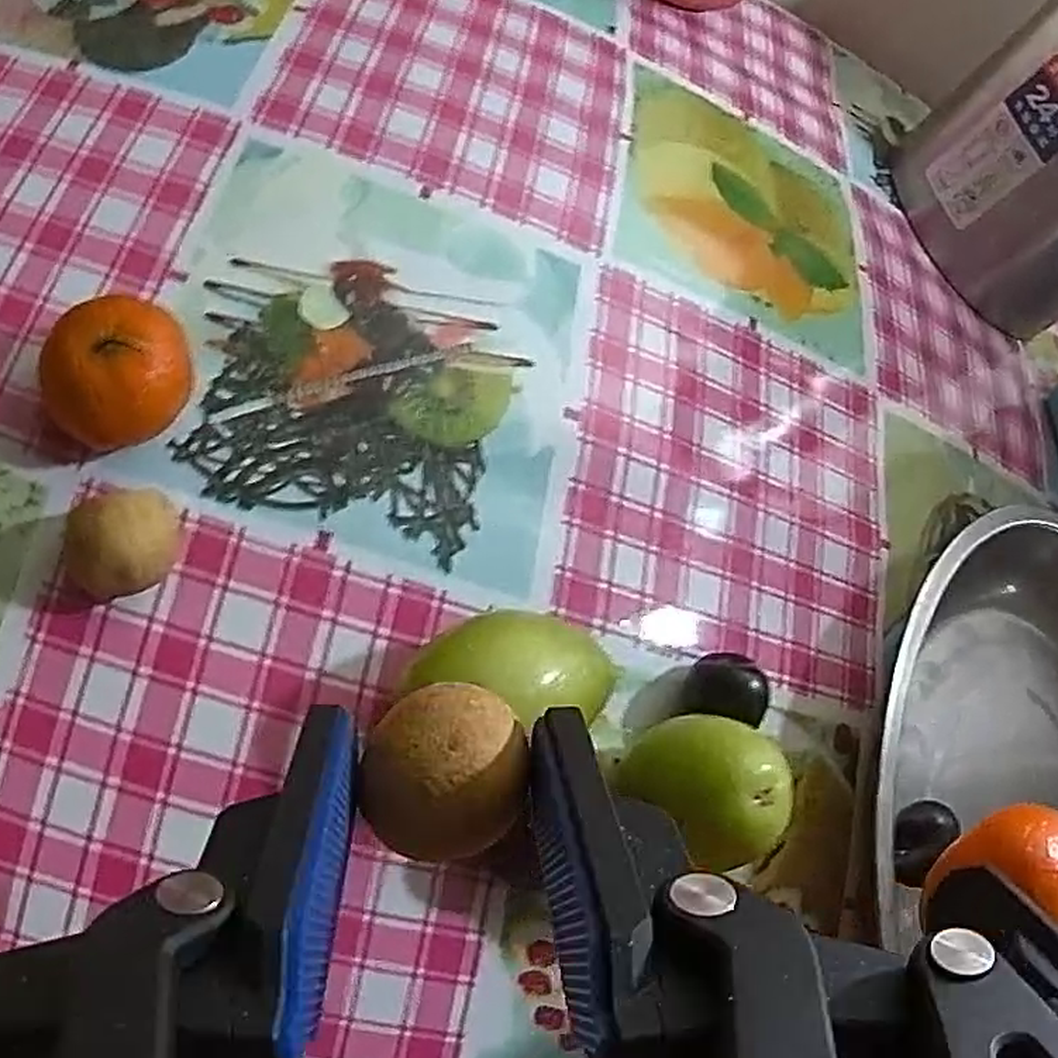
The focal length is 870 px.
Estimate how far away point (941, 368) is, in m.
0.323
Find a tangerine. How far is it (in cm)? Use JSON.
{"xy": [113, 371], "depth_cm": 18.0}
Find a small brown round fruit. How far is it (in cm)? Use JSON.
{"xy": [444, 768], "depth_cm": 11.3}
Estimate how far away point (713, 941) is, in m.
0.067
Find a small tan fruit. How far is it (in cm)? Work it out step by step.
Location: (124, 543)
Edges: (120, 488), (120, 599)
Span in the image = 599 - 488 = 111 px
Real span ~ 2.4 cm
Distance from the camera = focal length * real span / span in the image = 870 * 2.4 / 111 = 18.8 cm
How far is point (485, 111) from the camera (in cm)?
28.0
